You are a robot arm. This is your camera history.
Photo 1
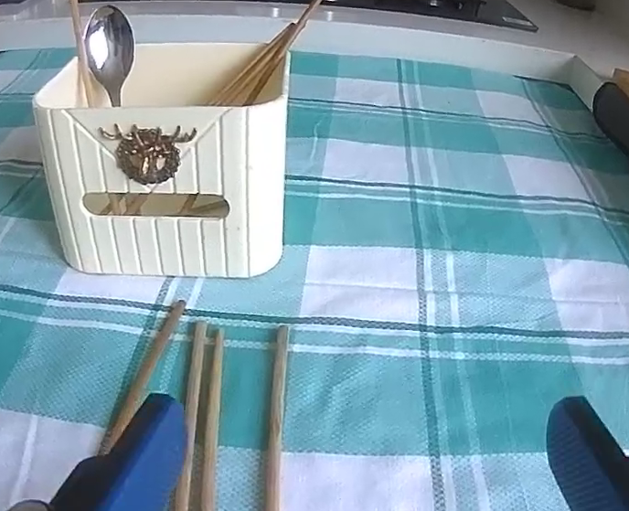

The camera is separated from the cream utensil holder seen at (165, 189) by 33.6 centimeters.
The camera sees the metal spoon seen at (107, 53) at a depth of 38.5 centimeters.
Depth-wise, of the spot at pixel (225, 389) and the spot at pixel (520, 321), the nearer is the spot at pixel (225, 389).
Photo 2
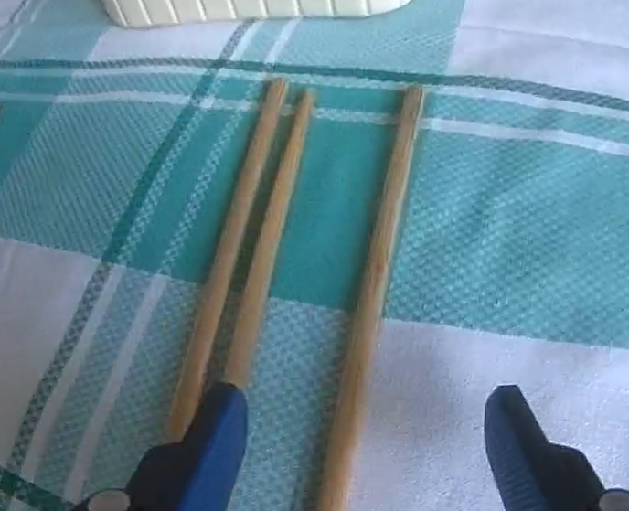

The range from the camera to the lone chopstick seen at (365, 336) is 14.8 centimeters.
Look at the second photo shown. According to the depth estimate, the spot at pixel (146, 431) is 14.7 centimeters from the camera.
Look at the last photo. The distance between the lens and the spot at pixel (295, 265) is 16.6 centimeters.
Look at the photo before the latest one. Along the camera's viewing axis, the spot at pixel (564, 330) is 35.3 centimeters out.
